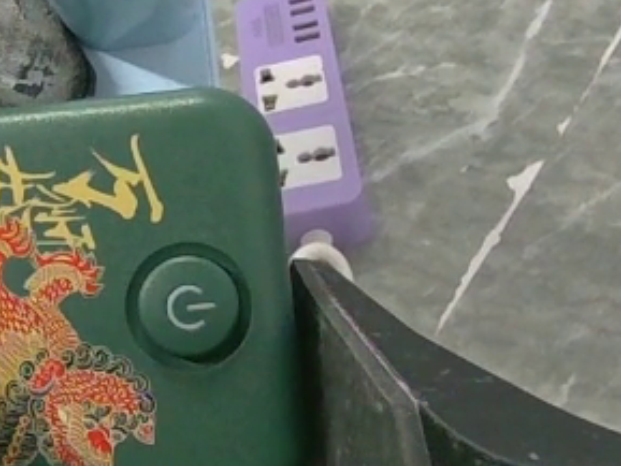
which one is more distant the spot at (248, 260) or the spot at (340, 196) Checking the spot at (248, 260) against the spot at (340, 196), the farther from the camera turns out to be the spot at (340, 196).
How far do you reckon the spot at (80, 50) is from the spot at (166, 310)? The Euclidean distance from the spot at (80, 50) to the spot at (166, 310) measures 2.8 inches.
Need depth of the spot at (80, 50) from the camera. Measured from the camera, the spot at (80, 50) is 6.6 inches away.
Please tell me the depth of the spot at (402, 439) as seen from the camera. The z-distance from the camera to the spot at (402, 439) is 3.5 inches.
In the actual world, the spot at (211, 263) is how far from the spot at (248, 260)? A straight line from the spot at (211, 263) to the spot at (248, 260) would be 0.2 inches long.
